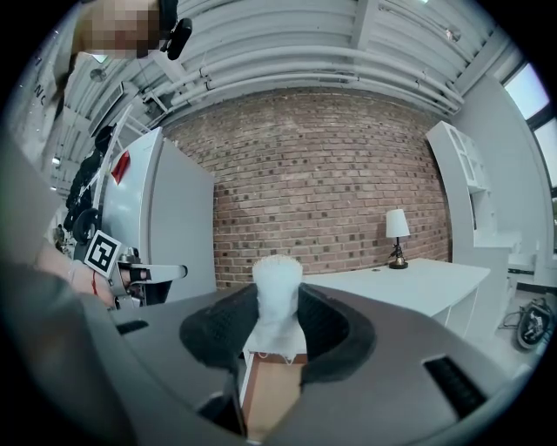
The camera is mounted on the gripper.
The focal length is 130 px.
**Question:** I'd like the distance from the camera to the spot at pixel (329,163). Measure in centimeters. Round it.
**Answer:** 91 cm

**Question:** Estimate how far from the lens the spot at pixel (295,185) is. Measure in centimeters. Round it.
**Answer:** 92 cm

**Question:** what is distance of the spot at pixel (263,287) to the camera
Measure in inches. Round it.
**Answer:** 4 in

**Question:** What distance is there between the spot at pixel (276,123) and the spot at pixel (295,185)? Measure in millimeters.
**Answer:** 614 mm

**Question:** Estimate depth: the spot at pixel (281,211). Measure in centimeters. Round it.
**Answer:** 91 cm

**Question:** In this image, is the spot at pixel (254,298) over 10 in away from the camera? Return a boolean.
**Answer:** False

